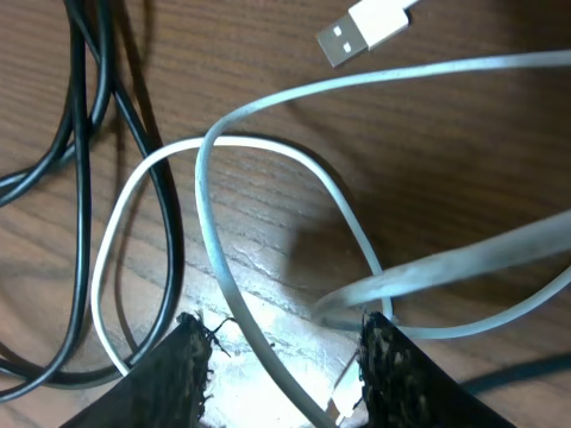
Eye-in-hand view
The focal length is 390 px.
From where the picture was taken, point (150, 264) is about 14.4 centimeters away.
The depth of point (518, 89) is 11.5 centimeters.
Seen from the camera, point (400, 42) lies at a depth of 12.1 centimeters.
The estimated depth of point (412, 370) from the camera is 6.7 centimeters.
Weighing point (44, 306) against point (422, 202) for camera distance, the nearer is point (422, 202).
The range from the camera to point (512, 271) is 11.8 centimeters.
